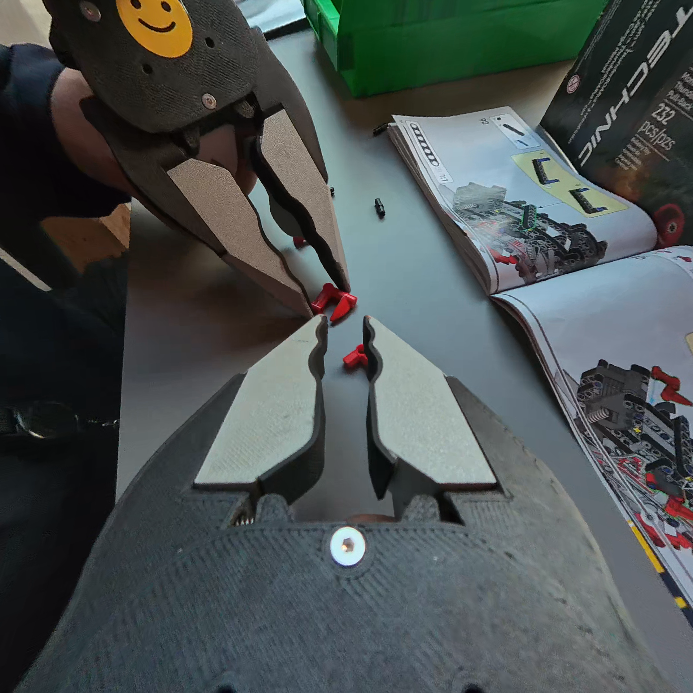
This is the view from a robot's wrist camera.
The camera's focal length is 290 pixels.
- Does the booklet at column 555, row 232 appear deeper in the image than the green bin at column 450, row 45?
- Nope.
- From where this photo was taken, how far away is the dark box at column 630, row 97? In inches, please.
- 7.7 in.
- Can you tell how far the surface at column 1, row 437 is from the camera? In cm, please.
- 16.3 cm.
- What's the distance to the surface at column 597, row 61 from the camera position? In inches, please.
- 8.5 in.
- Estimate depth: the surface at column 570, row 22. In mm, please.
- 289 mm.
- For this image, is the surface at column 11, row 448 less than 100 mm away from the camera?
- Nope.
